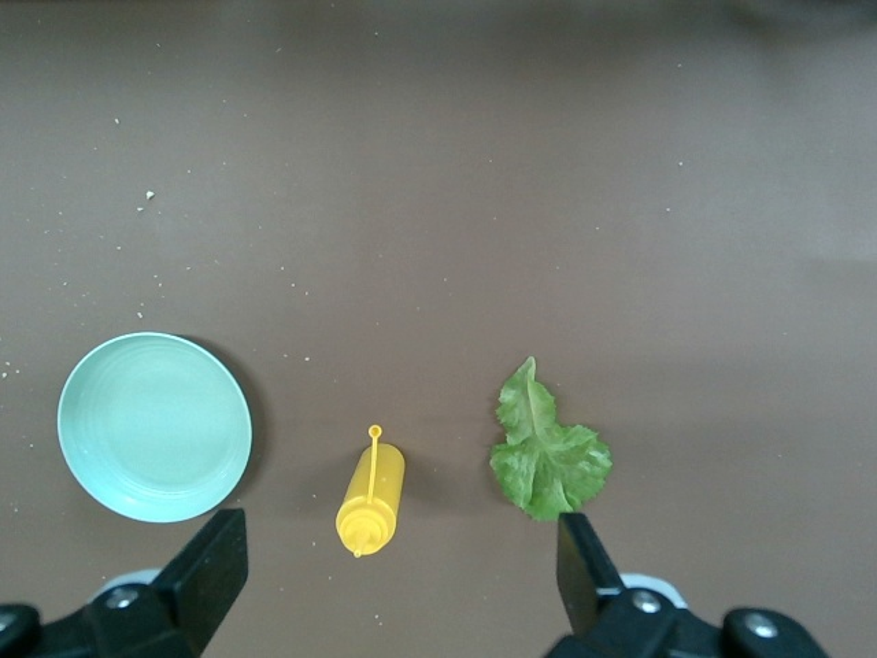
> If the arm on the image's right takes whichever of the two is further right, which does it take, the leaf at (552, 466) or the yellow squeeze bottle at (370, 507)?
A: the leaf B: the yellow squeeze bottle
A: the leaf
> Someone told to hand over the right one of the leaf at (552, 466) and the yellow squeeze bottle at (370, 507), as seen in this photo, gives the leaf at (552, 466). Was that wrong?
A: no B: yes
A: no
